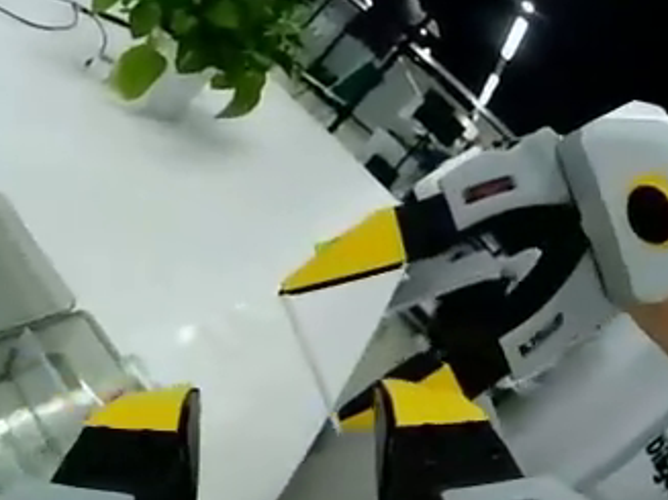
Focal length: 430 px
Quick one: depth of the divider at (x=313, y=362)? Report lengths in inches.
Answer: 19.2 in.
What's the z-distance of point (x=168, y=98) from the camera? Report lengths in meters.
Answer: 0.616 m.
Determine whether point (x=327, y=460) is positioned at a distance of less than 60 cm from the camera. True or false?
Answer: True.
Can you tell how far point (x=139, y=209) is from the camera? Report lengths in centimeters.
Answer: 43.6 cm.
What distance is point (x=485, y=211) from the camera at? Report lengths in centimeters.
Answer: 16.1 cm.
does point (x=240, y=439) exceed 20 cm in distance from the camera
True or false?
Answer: True.
